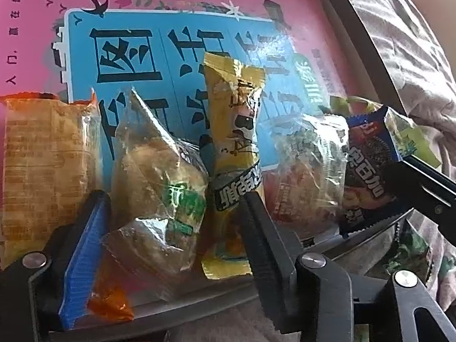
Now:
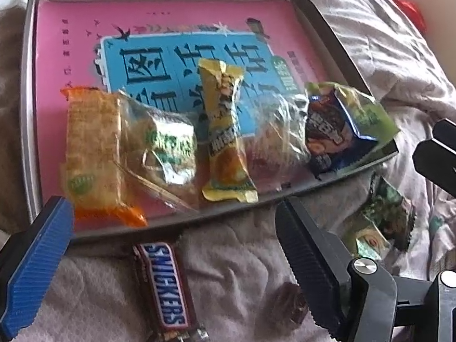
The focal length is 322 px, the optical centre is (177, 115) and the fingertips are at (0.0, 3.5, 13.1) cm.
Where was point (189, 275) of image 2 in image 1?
out of view
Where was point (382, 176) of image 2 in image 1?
[406, 219]
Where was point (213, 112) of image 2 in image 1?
[224, 142]
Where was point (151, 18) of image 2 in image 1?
out of view
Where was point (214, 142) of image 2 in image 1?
[224, 190]
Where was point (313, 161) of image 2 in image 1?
[342, 217]
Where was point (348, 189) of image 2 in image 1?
[374, 240]
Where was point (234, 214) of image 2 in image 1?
[244, 294]
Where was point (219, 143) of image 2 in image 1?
[232, 193]
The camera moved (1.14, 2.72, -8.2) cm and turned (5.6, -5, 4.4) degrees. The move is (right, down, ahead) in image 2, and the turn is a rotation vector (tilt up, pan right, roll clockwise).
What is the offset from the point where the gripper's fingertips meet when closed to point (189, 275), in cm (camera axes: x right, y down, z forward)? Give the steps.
Match in image 1: out of view, so can't triangulate
Depth by eye: about 18.7 cm
Right of the camera: about 0.8 cm
Down from the camera: about 10.1 cm
Offset = (right, down, depth) - fingertips = (0.8, 10.1, 18.7) - (0.0, 3.5, 13.1) = (0.8, 6.6, 5.6) cm
If I closed now, would that point be between the fingertips? no
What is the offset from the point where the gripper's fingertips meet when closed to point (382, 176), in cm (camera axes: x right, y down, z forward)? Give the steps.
Match in image 1: (406, 219)
Lens distortion: too large to triangulate
Depth by eye: about 25.4 cm
Right of the camera: about 19.3 cm
Down from the camera: about 5.7 cm
Offset = (right, down, depth) - fingertips = (19.3, 5.7, 25.4) - (0.0, 3.5, 13.1) = (19.3, 2.2, 12.3) cm
If I closed now, would that point be between the fingertips? no
